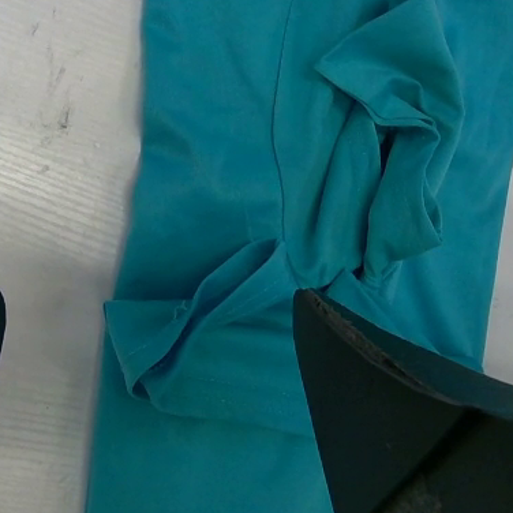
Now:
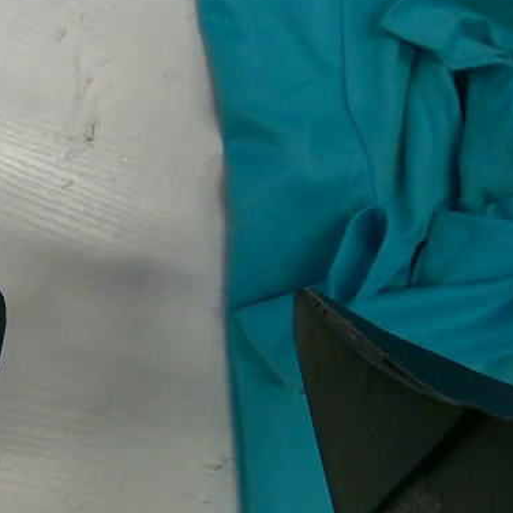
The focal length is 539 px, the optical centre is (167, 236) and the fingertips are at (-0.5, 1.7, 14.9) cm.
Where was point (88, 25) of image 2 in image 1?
[59, 19]
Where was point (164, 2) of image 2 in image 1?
out of view
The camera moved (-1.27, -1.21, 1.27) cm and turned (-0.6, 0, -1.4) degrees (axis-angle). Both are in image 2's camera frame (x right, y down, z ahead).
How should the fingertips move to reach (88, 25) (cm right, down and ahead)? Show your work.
Same point in image 1: (59, 19)
Lens distortion: small
Corrected for the turn = (59, 19) rotated by (0.6, 0, 1.4) degrees = (64, 10)
Shift in x = 64 − 88 = -24 px
Pixels from centre = 64 − 167 = -103 px
Depth = (focal length × move right − pixels from centre × move ahead) ÷ shift = (539 × (-1.27) − (-103) × 1.27) ÷ (-24) = (-684.53 − (-130.81)) ÷ (-24) = -553.72 ÷ (-24) = 23.1 cm
Right of the camera = (x − centre x) × depth ÷ focal length = (88 − 167) × 23.1 ÷ 539 = -3.4 cm
Down from the camera = (y − centre y) × depth ÷ focal length = (25 − 236) × 23.1 ÷ 539 = -9.0 cm
From the fingertips = (right, down, depth) − fingertips = (-3.4, -9.0, 23.1) − (-0.5, 1.7, 14.9) = (-2.9, -10.7, 8.2) cm
Between the fingers? no
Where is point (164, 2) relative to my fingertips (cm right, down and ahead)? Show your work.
Same point in image 1: out of view, so can't triangulate
Depth by eye ≈ 24.1 cm
Right of the camera = (x − centre x) × depth ÷ focal length = (164 − 167) × 24.1 ÷ 539 = -0.1 cm
Down from the camera = (y − centre y) × depth ÷ focal length = (2 − 236) × 24.1 ÷ 539 = -10.5 cm
From the fingertips = (right, down, depth) − fingertips = (-0.1, -10.5, 24.1) − (-0.5, 1.7, 14.9) = (0.4, -12.2, 9.2) cm
Between the fingers? no
